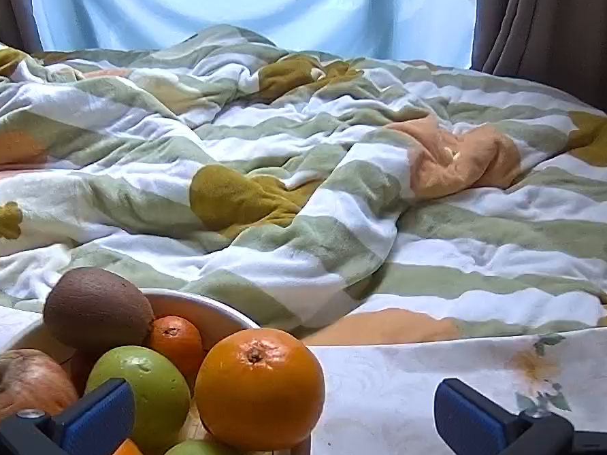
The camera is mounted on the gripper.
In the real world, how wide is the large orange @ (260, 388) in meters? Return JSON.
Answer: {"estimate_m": 0.057}
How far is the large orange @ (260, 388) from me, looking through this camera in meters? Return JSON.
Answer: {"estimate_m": 0.206}
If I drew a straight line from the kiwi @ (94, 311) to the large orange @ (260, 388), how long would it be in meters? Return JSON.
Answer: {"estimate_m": 0.108}
